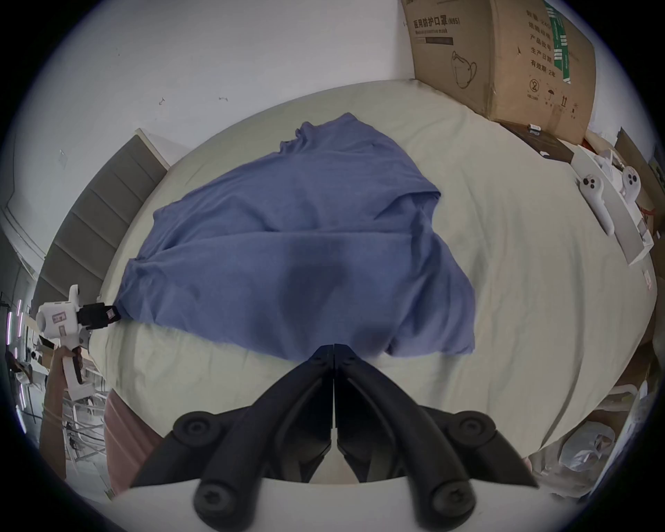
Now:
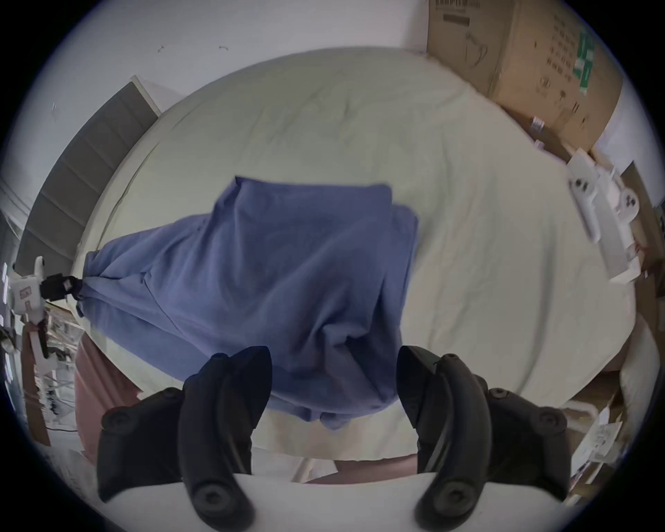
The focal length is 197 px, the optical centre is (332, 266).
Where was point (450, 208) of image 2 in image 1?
[486, 250]
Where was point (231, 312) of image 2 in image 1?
hidden
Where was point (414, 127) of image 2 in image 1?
[432, 165]
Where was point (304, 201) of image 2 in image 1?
hidden
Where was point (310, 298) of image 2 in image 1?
hidden
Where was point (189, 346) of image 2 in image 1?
hidden
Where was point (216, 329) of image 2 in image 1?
hidden
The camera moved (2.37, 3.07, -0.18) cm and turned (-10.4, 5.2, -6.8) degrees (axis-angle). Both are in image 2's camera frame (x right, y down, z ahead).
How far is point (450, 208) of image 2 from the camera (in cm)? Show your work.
Match in image 1: (486, 250)
Lens distortion: too large to triangulate
Estimated depth ≈ 16.9 cm
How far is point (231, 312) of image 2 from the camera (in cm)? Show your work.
Match in image 1: hidden, so can't triangulate
Estimated depth ≈ 17.3 cm
